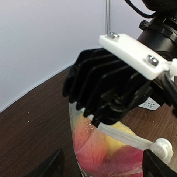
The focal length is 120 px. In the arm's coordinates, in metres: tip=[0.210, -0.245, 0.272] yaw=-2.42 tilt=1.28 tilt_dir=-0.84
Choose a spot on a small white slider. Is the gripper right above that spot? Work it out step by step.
Small white slider: pixel (161, 147)
Spot straight below the gripper: (103, 156)
Error right in the picture ≈ 0.045 m
Error up in the picture ≈ -0.002 m
Picture right, in the arm's axes = (cos(yaw), sin(yaw)) = (cos(-2.42), sin(-2.42)) = (-0.751, -0.661)
Picture up, in the arm's axes = (-sin(yaw), cos(yaw)) = (0.661, -0.751)
Move = error right × picture right + error up × picture up = 0.045 × (-0.751, -0.661) + (-0.002) × (0.661, -0.751) = (-0.035, -0.028) m
New position = tip + move = (0.210, -0.245) + (-0.035, -0.028) = (0.175, -0.273) m
Length of the move = √((-0.035)² + (-0.028)²) = 0.045 m
Lined up (within 0.02 m)? 0.045 ≥ 0.02, so no
